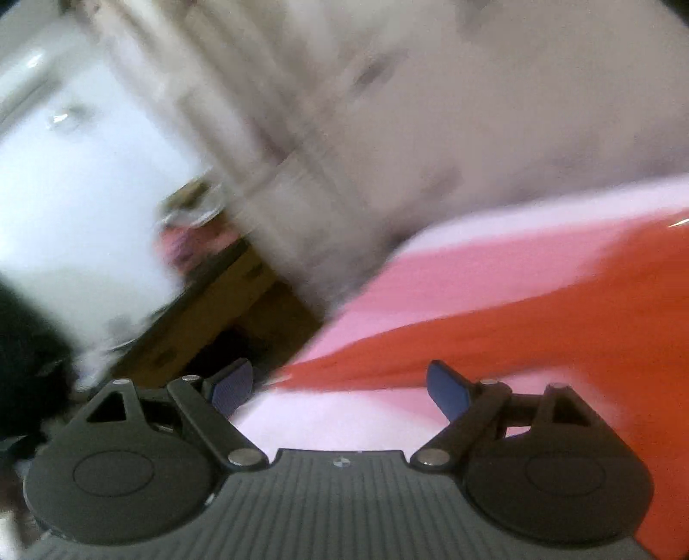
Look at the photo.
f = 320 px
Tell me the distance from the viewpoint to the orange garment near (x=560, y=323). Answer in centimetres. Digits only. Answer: 22.1
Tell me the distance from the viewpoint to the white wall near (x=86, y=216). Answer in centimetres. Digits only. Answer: 113.9
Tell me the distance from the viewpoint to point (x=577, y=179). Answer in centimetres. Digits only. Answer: 34.4
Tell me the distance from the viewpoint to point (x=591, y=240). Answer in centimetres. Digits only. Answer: 27.0
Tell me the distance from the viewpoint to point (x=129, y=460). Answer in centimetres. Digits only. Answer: 4.7
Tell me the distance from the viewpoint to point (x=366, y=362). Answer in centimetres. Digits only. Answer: 39.8
